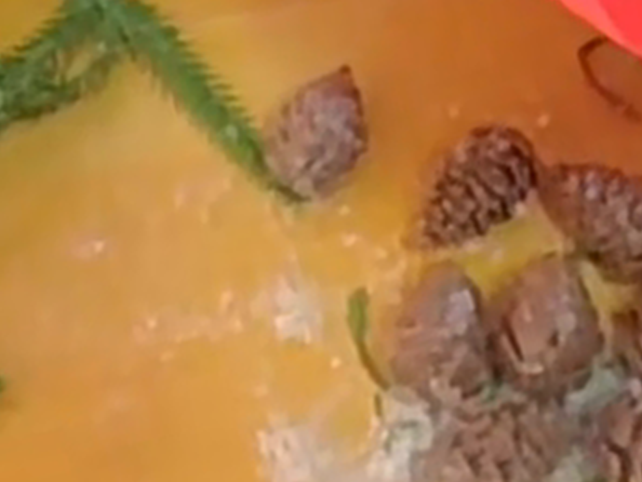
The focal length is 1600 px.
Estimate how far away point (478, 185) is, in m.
0.379
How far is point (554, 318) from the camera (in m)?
0.354
